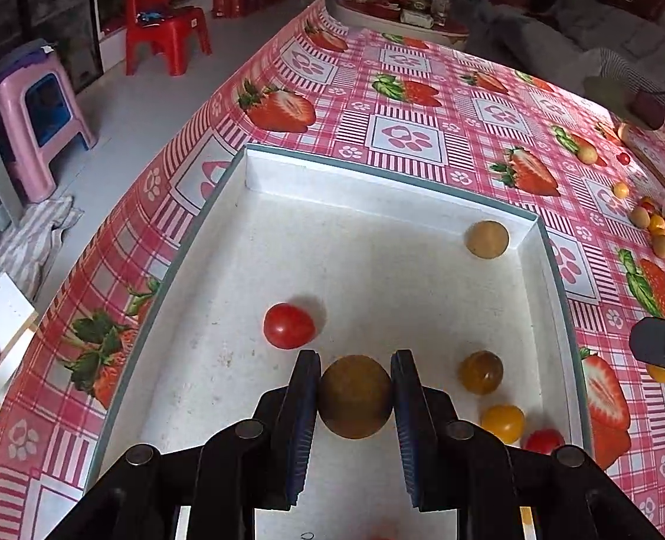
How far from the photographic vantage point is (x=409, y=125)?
1.113ft

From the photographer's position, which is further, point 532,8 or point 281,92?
point 532,8

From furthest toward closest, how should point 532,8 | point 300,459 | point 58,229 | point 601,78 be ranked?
1. point 532,8
2. point 601,78
3. point 58,229
4. point 300,459

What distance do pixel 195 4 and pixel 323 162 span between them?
2.754 m

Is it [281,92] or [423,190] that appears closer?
[423,190]

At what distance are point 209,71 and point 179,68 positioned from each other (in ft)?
0.541

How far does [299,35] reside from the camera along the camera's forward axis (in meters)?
0.403

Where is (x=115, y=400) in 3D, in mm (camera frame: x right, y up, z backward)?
(-85, -51, -117)

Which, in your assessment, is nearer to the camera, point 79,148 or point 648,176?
point 648,176

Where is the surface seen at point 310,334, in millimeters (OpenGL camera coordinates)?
(-11, -31, -172)

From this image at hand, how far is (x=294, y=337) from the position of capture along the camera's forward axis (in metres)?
0.166

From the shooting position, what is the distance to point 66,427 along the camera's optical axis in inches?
4.74

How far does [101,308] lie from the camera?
153 mm

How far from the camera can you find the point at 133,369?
13.0 cm

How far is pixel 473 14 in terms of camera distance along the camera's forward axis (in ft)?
9.916

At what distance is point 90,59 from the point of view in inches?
51.73

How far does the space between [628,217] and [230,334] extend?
420mm

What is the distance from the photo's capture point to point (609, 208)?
1.022 feet

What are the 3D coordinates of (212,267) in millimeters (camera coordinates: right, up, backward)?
(-69, 1, -200)

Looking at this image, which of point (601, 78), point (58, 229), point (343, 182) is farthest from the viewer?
point (601, 78)

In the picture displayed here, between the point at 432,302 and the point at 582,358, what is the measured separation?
11.4cm

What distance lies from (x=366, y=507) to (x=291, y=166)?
199 mm

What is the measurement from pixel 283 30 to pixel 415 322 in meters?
0.349
